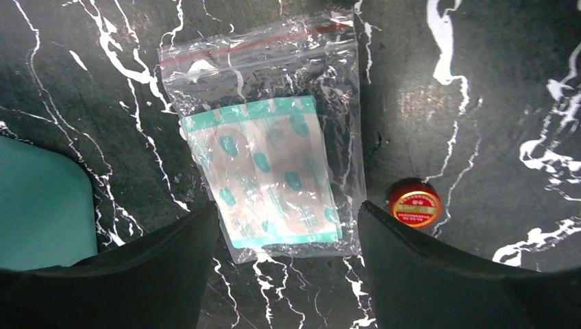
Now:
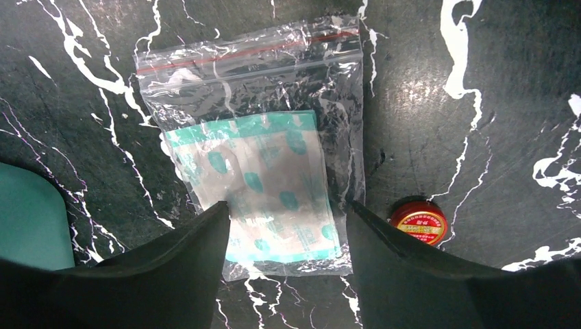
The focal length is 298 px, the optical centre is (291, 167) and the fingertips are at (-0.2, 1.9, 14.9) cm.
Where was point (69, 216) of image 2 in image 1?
[95, 199]
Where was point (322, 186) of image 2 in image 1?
[323, 168]
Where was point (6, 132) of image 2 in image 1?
[45, 120]
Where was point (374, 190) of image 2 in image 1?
[373, 172]
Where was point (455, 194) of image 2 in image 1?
[448, 176]
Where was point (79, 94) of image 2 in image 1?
[110, 84]
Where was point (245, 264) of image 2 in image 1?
[253, 247]
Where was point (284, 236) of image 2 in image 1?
[290, 218]
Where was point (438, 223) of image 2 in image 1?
[432, 203]
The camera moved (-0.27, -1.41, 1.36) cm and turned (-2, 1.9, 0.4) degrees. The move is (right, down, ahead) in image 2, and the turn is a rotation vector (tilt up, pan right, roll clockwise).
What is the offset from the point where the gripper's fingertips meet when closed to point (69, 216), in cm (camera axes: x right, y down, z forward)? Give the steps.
Match in image 1: (95, 199)
Lens distortion: small
With the camera's turn undone = (95, 199) rotated by (2, -1.9, -0.4) degrees = (81, 191)
Parallax in y = 191 − 216 = -25 px
Pixels from centre = 191 − 167 = 24 px
Depth = (focal length × move down − pixels from centre × move ahead) ÷ parallax = (298 × (-1.41) − 24 × 1.36) ÷ (-25) = (-420.18 − 32.64) ÷ (-25) = -452.82 ÷ (-25) = 18.1 cm
Right of the camera = (x − centre x) × depth ÷ focal length = (69 − 291) × 18.1 ÷ 298 = -13.5 cm
Down from the camera = (y − centre y) × depth ÷ focal length = (216 − 167) × 18.1 ÷ 298 = 3.0 cm
Offset = (right, down, depth) − fingertips = (-13.5, 3.0, 18.1) − (-0.2, 1.9, 14.9) = (-13.3, 1.1, 3.2) cm
Would closing now pinch that exact spot? no
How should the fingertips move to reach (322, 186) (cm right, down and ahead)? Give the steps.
Match in image 1: (323, 168)
Lens distortion: small
With the camera's turn undone = (323, 168) rotated by (2, -1.9, -0.4) degrees = (313, 157)
Parallax in y = 157 − 186 = -29 px
Pixels from centre = 157 − 167 = -10 px
Depth = (focal length × move down − pixels from centre × move ahead) ÷ parallax = (298 × (-1.41) − (-10) × 1.36) ÷ (-29) = (-420.18 − (-13.6)) ÷ (-29) = -406.58 ÷ (-29) = 14.0 cm
Right of the camera = (x − centre x) × depth ÷ focal length = (322 − 291) × 14.0 ÷ 298 = 1.5 cm
Down from the camera = (y − centre y) × depth ÷ focal length = (186 − 167) × 14.0 ÷ 298 = 0.9 cm
Offset = (right, down, depth) − fingertips = (1.5, 0.9, 14.0) − (-0.2, 1.9, 14.9) = (1.7, -1.0, -0.9) cm
Would closing now pinch that exact spot? maybe
